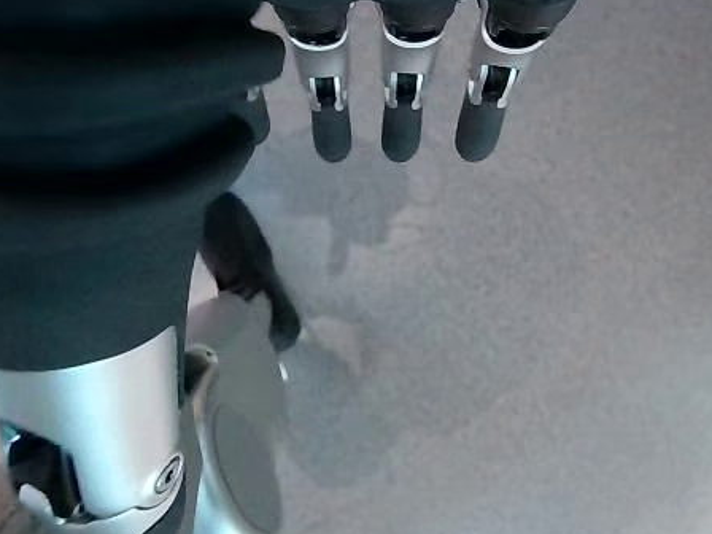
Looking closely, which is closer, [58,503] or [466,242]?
[58,503]

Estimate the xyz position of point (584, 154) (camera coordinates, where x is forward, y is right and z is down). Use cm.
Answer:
(55.1, 24.7, -12.2)

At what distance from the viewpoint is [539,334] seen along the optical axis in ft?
1.863

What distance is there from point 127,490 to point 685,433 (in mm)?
638

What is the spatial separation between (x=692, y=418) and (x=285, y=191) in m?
0.521

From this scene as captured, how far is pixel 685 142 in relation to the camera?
548mm

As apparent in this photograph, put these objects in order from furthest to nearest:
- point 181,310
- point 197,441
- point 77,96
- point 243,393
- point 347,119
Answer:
point 243,393 > point 197,441 > point 347,119 > point 181,310 > point 77,96

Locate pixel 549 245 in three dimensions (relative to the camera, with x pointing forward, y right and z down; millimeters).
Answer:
(559, 213, -24)

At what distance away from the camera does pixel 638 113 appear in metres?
0.546

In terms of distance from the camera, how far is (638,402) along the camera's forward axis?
57.2 centimetres

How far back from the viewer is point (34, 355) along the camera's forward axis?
83mm

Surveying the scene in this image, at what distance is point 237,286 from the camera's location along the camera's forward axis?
51.6 centimetres

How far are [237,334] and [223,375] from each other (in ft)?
0.108

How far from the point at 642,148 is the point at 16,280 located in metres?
0.611

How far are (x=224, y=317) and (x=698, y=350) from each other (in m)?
0.523

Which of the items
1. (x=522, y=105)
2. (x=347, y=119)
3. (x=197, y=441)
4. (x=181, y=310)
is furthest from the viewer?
(x=522, y=105)

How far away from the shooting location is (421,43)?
0.520ft

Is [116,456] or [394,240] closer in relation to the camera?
[116,456]

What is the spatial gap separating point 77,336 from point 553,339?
0.558 meters

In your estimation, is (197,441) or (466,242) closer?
(197,441)

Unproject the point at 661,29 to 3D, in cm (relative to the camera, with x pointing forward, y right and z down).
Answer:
(53.8, 32.4, -25.2)

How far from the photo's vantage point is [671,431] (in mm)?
574

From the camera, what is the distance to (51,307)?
77mm
